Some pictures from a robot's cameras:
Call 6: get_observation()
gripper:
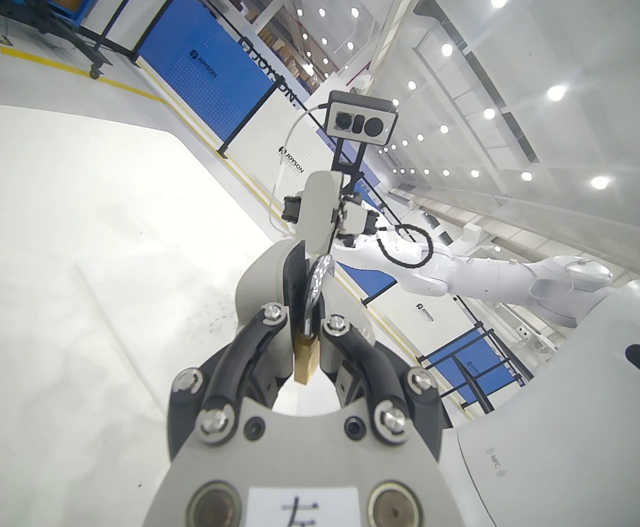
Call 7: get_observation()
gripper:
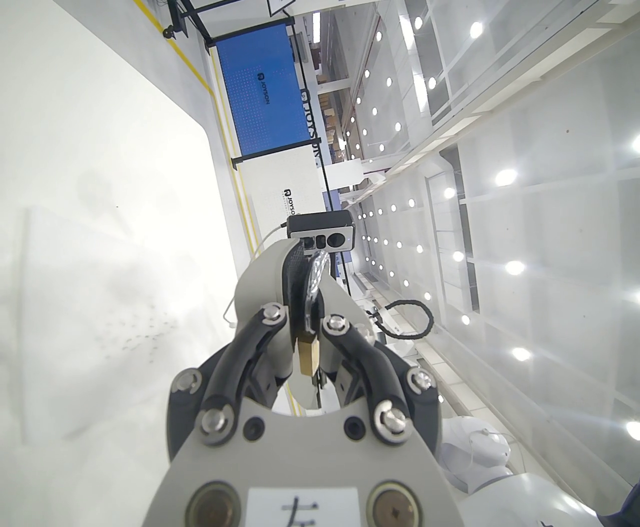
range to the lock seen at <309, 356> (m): 0.12
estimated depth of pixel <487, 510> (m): 0.31
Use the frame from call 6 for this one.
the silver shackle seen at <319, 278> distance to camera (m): 0.12
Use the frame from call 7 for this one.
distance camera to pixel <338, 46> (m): 5.58
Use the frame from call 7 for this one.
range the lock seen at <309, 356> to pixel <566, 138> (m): 4.58
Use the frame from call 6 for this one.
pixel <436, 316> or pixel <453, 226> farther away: pixel <453, 226>
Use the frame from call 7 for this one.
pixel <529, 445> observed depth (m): 4.11
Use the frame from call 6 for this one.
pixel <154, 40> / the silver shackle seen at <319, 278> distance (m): 3.72
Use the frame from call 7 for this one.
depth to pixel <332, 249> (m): 0.23
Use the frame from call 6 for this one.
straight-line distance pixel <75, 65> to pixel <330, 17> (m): 5.47
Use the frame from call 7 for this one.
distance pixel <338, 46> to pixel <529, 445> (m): 9.55
